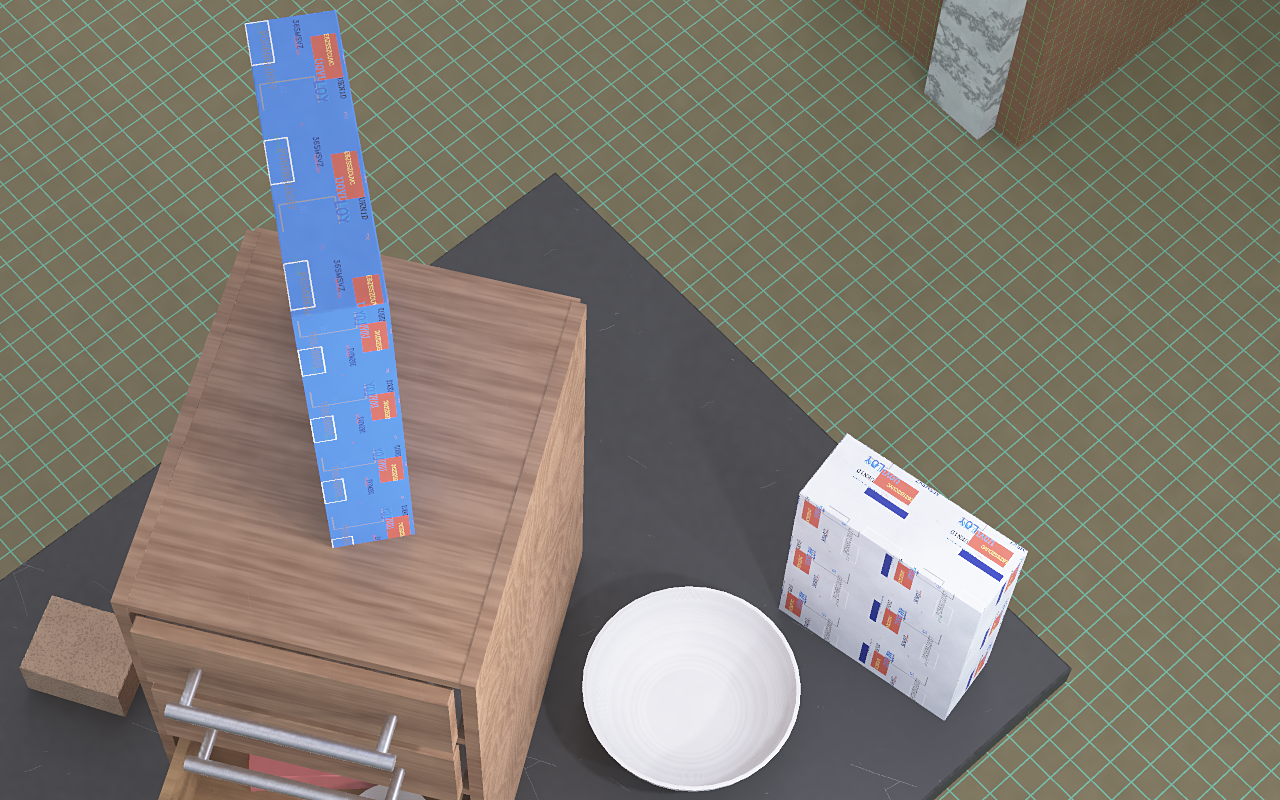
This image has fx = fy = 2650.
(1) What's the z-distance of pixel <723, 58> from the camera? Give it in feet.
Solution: 11.1
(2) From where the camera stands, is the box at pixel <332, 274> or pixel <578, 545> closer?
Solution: box at pixel <332, 274>
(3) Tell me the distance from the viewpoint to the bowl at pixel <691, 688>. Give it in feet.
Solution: 6.8
